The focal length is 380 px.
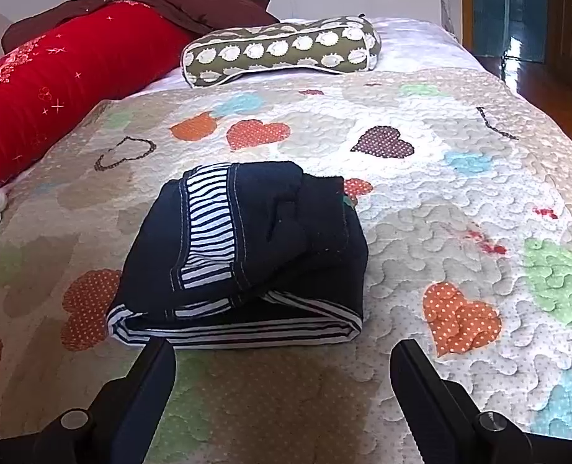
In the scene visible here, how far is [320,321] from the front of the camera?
23.9cm

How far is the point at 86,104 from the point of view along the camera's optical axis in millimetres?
689

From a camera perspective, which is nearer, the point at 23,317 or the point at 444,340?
the point at 444,340

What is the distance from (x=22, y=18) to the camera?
1.418 meters

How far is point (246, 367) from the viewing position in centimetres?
23.2

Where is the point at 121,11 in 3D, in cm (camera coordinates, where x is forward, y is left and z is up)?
(76.4, 40.4, 54.9)

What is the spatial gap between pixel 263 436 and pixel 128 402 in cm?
14.0

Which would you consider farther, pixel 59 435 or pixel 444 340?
pixel 444 340

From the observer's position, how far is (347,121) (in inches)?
19.59

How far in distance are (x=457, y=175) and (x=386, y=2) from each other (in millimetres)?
1962

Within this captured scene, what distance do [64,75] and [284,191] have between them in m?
0.622

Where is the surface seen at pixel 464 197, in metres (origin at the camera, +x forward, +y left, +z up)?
(0.332, -0.169, 0.033)

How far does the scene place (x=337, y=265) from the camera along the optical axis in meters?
0.251

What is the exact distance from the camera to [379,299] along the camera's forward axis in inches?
10.13

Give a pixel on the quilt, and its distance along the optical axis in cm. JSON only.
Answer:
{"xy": [507, 213], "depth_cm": 30.4}

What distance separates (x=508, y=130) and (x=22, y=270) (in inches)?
23.89

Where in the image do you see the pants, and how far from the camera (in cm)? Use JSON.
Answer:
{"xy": [243, 259], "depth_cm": 24.9}

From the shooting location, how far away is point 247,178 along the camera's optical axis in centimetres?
28.2
